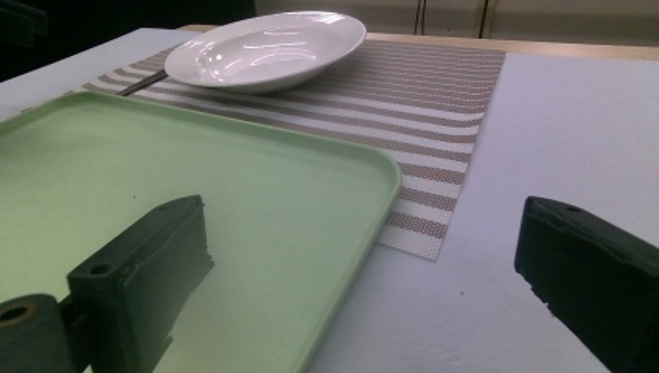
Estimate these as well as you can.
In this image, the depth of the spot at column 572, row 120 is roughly 25 cm.
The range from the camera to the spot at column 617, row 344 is 6 cm.
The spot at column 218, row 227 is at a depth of 20 cm.
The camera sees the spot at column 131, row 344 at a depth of 6 cm.
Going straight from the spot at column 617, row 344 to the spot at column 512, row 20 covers 141 cm.
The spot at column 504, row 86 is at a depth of 29 cm.
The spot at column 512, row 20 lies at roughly 119 cm from the camera.
